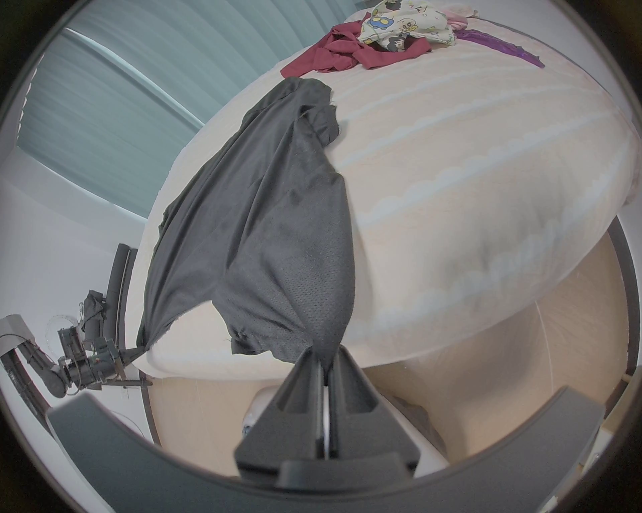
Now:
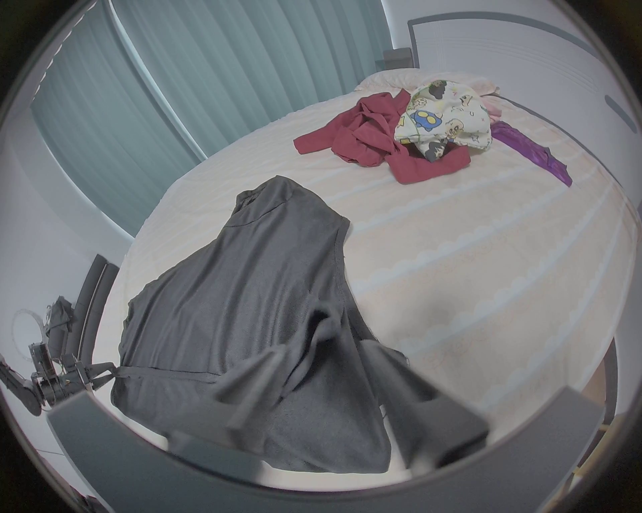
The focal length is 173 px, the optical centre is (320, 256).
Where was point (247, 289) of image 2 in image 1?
[250, 160]
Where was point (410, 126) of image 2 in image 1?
[369, 30]
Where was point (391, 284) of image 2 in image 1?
[360, 115]
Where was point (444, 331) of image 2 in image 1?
[409, 127]
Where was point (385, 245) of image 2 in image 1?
[355, 100]
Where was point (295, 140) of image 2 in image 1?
[281, 71]
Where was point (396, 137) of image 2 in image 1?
[360, 40]
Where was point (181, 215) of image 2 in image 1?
[192, 164]
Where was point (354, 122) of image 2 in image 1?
[327, 42]
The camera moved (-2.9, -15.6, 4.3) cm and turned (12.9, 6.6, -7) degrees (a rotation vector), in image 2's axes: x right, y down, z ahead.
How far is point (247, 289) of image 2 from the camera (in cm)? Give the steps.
In image 1: (250, 160)
Lens distortion: too large to triangulate
Depth ≈ 22.0 cm
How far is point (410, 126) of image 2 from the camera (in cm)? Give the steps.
In image 1: (369, 30)
Lens distortion: too large to triangulate
Depth ≈ 21.4 cm
